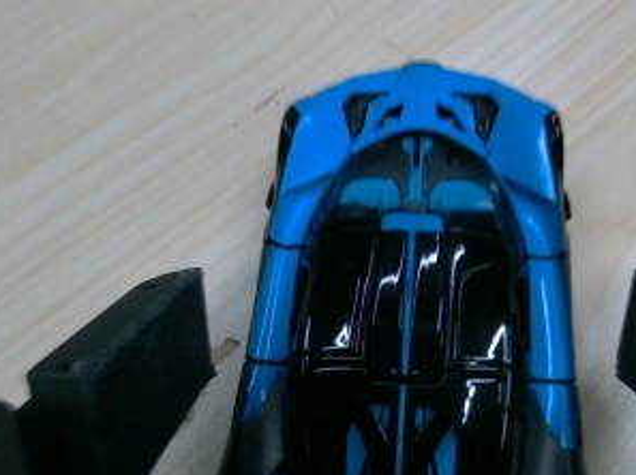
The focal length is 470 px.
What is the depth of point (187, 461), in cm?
10.5
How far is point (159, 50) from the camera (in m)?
0.166
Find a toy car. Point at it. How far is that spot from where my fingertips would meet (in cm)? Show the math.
Where the fingertips would meet: pixel (414, 283), depth ≈ 11.2 cm
Toy car: pixel (405, 411), depth ≈ 7.2 cm
Forward = object depth − fingertip depth = 7.2 − 11.2 = -4.0 cm
Right of the fingertips ≈ -0.5 cm
Down from the fingertips ≈ 1.8 cm
Distance = √(forward² + right² + down²) = √((-4.0)² + (-0.5)² + 1.8²) = 4.4 cm
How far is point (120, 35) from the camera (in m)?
0.172
